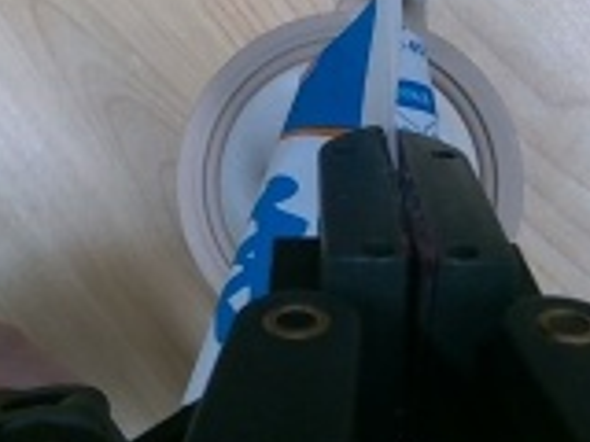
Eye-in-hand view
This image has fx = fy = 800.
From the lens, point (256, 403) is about 6.5 cm away.
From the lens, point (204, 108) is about 18.3 cm away.
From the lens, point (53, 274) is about 27.9 cm away.
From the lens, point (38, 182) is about 27.8 cm away.
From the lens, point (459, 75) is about 18.0 cm away.
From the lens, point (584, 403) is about 6.5 cm away.
